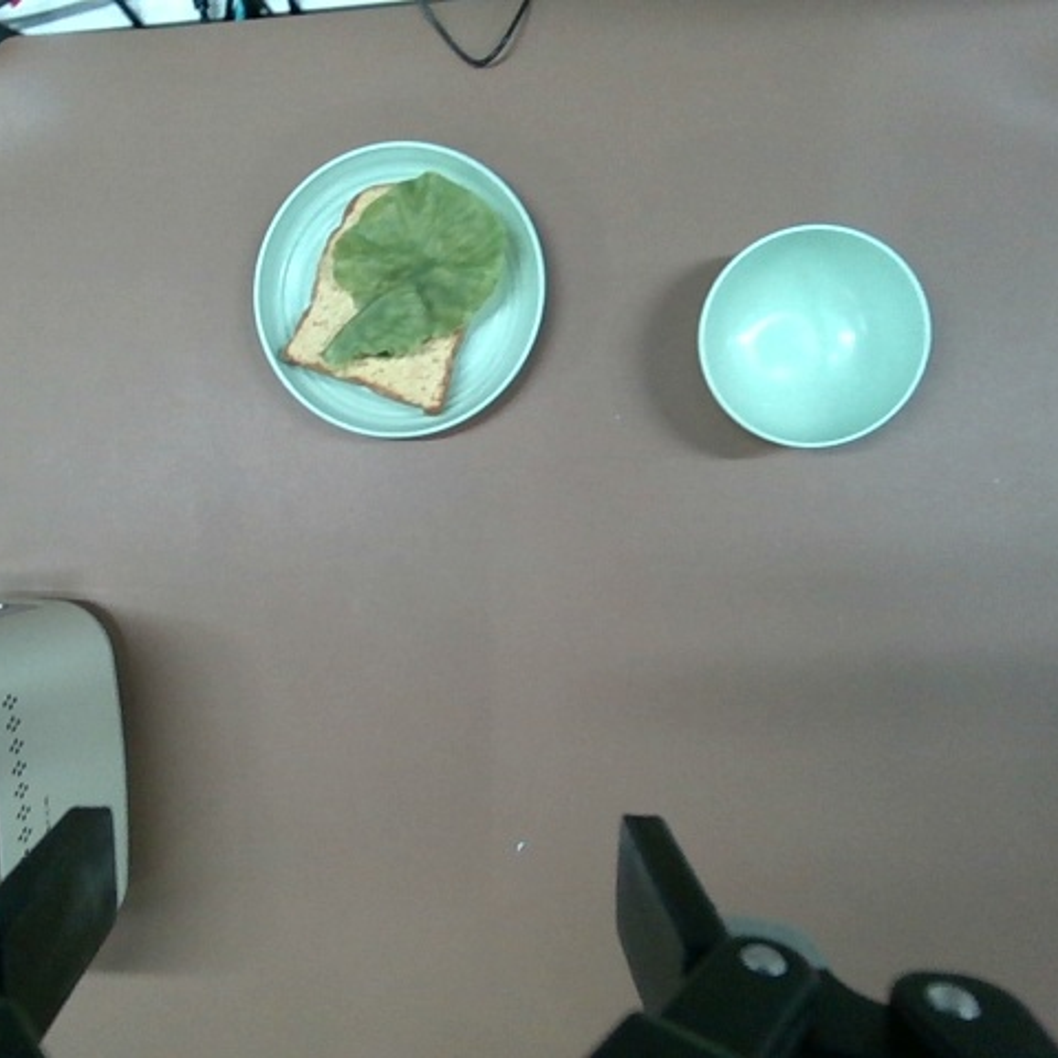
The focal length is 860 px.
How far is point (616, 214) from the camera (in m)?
0.58
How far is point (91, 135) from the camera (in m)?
0.62
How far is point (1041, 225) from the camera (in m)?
0.55
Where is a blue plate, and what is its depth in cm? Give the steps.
Pixel: (499, 340)
Edge pixels: (400, 142), (400, 437)
Span in the image = 437 − 142 = 295 px
Real span ≈ 20.1 cm
Depth = focal length × real span ÷ span in the image = 860 × 20.1 ÷ 295 = 58.6 cm
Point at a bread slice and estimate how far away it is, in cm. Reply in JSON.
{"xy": [417, 380], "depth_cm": 57.8}
